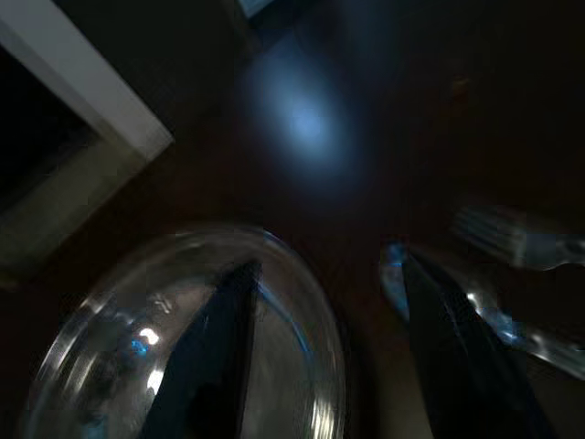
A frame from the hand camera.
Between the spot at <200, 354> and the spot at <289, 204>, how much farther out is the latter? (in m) About 0.232 meters
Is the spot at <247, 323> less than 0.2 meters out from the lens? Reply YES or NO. YES
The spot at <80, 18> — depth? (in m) About 0.975 meters
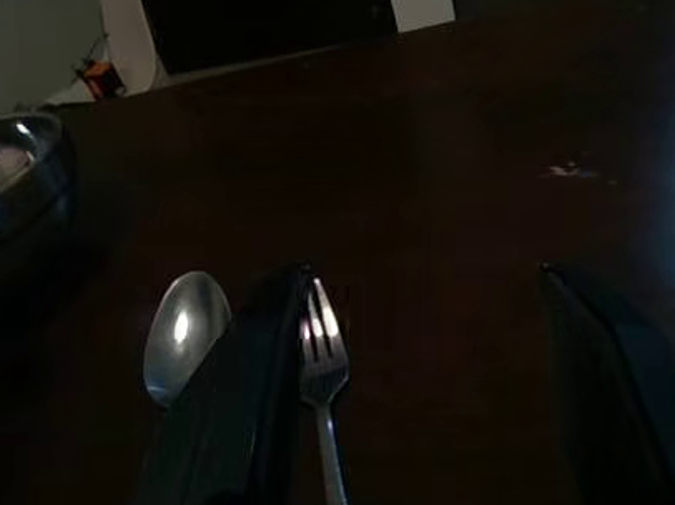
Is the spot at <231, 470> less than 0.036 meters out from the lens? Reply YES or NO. NO
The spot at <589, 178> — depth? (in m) About 0.271 meters
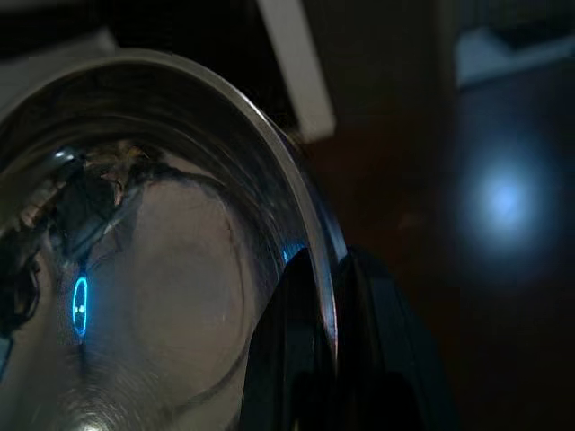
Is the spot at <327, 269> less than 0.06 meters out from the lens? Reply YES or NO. NO
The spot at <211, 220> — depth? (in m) About 0.137 meters
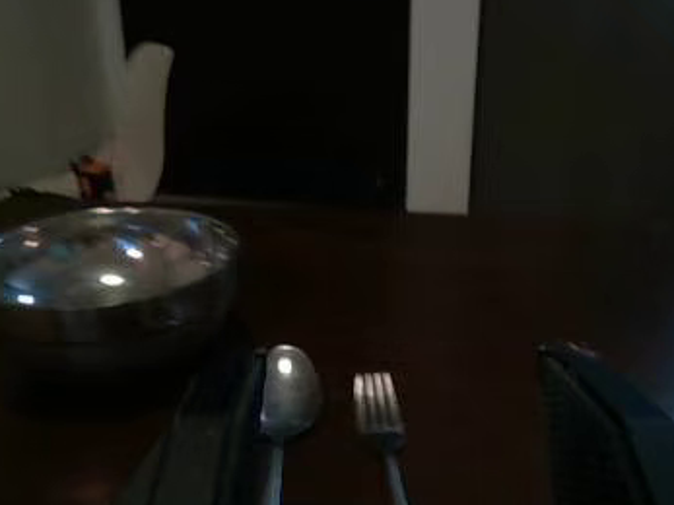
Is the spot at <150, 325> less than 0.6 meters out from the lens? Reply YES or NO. YES
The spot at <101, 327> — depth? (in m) About 0.378 meters
